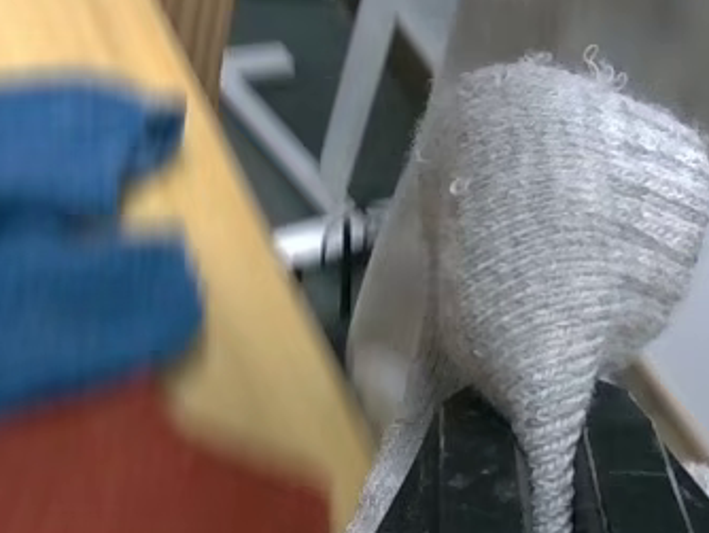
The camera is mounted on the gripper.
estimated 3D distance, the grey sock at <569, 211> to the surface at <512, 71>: 0.019 m
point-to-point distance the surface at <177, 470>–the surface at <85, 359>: 0.046 m
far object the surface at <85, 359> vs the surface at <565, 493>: The surface at <85, 359>
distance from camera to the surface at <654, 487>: 0.066 m
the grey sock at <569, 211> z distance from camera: 0.078 m
